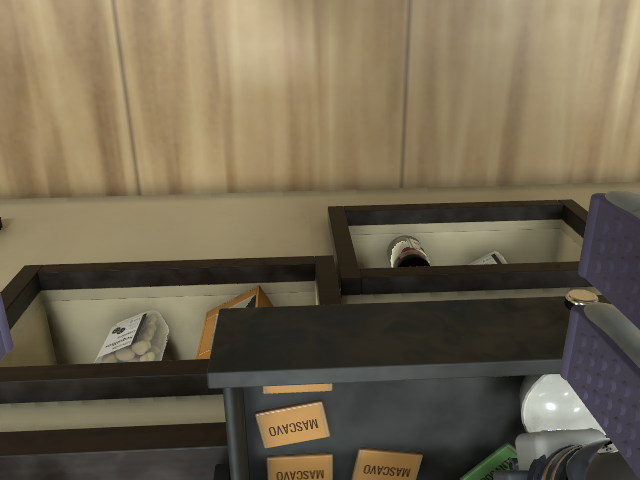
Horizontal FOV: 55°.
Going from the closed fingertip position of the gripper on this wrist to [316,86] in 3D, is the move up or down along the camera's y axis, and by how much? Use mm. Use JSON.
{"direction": "up", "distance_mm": 326}

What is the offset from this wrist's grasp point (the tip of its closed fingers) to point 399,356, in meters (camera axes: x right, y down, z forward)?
(0.062, 0.071, 0.308)

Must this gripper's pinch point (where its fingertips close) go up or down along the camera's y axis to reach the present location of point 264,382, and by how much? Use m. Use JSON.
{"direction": "down", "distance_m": 0.088}

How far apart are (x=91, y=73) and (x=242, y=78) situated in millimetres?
298

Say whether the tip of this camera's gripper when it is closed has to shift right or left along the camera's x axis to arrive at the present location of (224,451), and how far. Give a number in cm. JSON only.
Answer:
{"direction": "left", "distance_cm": 8.4}

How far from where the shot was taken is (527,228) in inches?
45.82

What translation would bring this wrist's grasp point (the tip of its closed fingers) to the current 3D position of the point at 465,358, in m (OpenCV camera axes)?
(0.109, 0.072, 0.305)

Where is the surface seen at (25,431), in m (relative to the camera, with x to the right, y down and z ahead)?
(-0.285, 0.185, 0.589)

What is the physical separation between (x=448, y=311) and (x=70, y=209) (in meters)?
0.972

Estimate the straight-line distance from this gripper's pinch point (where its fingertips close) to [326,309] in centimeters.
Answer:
37.3

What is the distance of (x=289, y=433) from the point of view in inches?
21.10

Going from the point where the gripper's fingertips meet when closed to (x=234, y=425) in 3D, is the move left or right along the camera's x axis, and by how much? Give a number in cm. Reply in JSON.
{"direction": "left", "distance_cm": 5.9}

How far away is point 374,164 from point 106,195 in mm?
582

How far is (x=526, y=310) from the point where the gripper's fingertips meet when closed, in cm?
40.7

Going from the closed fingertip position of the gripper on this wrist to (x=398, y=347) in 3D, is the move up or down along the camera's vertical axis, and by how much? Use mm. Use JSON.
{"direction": "down", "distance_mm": 67}

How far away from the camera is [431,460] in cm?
56.4

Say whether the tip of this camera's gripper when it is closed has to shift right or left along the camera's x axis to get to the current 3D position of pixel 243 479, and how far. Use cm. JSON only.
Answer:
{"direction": "left", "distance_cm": 5.8}

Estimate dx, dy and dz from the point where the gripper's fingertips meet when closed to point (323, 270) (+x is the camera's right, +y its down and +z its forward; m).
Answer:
(0.010, 0.033, 0.774)

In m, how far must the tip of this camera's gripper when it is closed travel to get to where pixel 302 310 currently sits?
0.372

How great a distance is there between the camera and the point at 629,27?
4.034 ft
